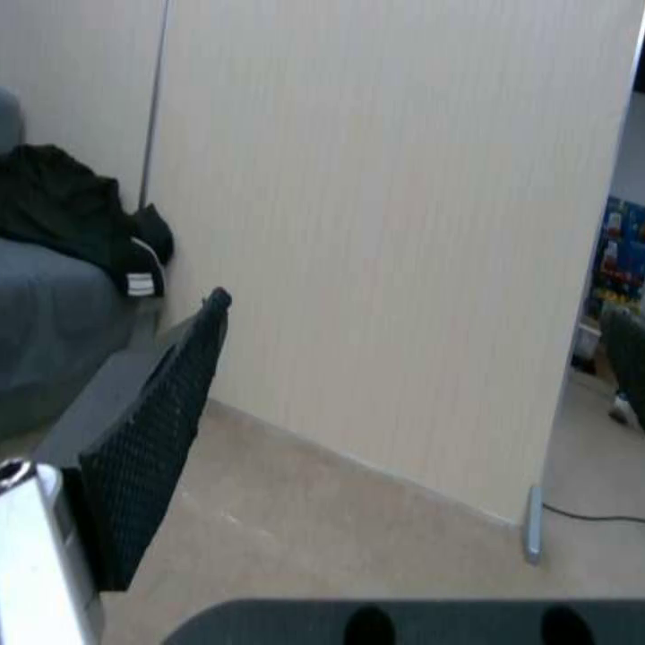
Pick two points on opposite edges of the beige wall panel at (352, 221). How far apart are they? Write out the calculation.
Real size ≈ 124.4 cm
Edges: (151, 186), (587, 262)
Size in the image = √((587 - 151)² + (262 - 186)²) = 443 px
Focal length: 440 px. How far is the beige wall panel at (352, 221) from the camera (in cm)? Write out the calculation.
Depth = focal length · real size / size in the image = 440 · 124.4 / 443 = 123.6 cm
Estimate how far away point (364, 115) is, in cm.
118.6
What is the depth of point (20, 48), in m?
1.304
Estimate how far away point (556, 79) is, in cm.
110.5
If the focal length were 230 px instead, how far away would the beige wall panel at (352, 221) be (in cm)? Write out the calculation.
Depth = focal length · real size / size in the image = 230 · 124.4 / 443 = 64.6 cm
